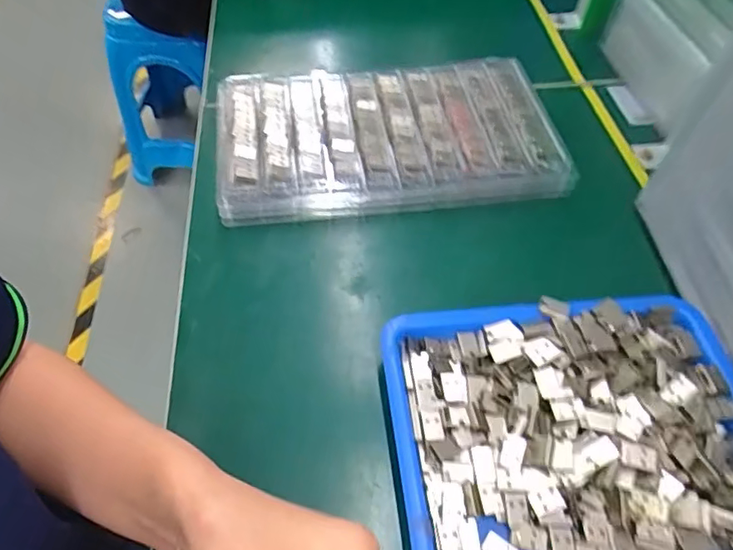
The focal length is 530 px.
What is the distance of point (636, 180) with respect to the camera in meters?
0.462

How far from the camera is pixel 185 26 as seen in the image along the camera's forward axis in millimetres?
1091

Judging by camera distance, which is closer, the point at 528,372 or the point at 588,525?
the point at 588,525

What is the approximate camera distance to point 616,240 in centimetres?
43.9

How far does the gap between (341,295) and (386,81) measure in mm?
234

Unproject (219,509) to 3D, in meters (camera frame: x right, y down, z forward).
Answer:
(-0.064, 0.101, 0.220)

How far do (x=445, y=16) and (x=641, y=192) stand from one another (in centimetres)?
34.8

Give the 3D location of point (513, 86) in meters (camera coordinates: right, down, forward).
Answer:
(0.135, -0.175, 0.508)

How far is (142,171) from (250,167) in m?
1.246

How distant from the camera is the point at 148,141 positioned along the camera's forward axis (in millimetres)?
1480

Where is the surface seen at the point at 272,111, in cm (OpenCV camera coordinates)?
(-8.9, -15.3, 49.4)

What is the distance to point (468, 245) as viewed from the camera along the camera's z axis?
0.435 m

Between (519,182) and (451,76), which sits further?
(451,76)

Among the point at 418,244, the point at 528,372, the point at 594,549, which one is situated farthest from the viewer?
the point at 418,244

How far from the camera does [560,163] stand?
1.466ft

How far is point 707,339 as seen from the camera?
0.363 m

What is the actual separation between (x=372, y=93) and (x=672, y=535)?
0.411 metres

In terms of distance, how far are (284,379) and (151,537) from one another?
13.9cm

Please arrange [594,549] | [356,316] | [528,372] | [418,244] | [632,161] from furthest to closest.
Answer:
[632,161] > [418,244] > [356,316] > [528,372] > [594,549]

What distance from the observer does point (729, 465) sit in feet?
1.028

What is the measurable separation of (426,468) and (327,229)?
211 mm

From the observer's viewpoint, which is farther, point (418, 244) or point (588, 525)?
point (418, 244)

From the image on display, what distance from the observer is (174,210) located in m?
1.485
